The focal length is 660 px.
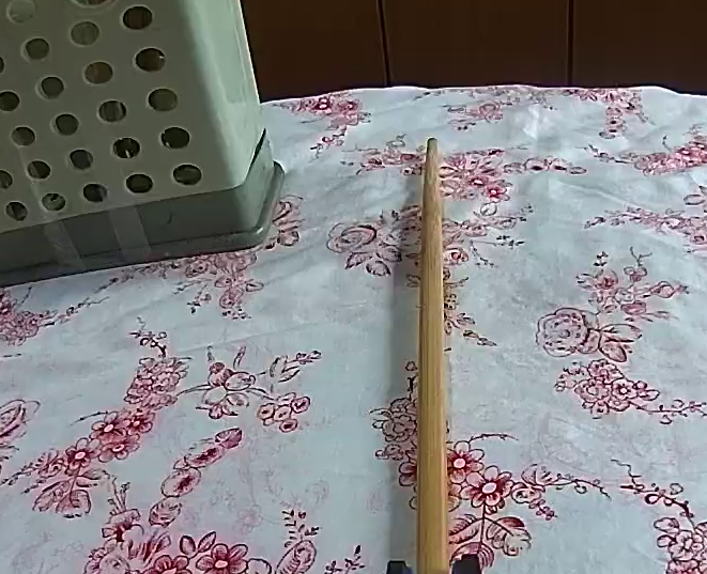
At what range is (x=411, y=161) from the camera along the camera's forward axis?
0.262m

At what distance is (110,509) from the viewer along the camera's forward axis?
0.492ft

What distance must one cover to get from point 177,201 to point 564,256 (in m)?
0.130

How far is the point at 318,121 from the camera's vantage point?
30.5 centimetres

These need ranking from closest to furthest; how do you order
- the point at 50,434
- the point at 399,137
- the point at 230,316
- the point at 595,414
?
the point at 595,414
the point at 50,434
the point at 230,316
the point at 399,137

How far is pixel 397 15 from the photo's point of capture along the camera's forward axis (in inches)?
50.08

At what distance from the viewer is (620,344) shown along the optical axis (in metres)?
0.170

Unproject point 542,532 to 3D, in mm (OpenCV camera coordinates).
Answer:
(40, 51, 128)

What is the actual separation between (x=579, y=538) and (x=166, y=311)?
0.475 feet

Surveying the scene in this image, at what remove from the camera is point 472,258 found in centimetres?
20.8

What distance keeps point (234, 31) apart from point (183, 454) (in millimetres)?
140

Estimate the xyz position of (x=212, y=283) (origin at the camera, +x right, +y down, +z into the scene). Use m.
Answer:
(-0.047, -0.002, 0.218)

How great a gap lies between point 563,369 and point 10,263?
21.2cm

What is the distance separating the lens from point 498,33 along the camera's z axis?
126.7 cm

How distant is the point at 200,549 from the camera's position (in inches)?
5.42

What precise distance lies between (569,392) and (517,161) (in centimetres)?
12.2

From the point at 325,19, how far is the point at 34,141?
119.9 cm

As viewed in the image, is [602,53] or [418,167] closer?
[418,167]

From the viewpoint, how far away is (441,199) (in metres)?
0.231

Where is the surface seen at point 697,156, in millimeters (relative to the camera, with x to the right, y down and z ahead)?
(141, -61, 249)

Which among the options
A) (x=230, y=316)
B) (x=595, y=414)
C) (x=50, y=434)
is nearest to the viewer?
(x=595, y=414)

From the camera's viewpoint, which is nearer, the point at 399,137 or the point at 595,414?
the point at 595,414
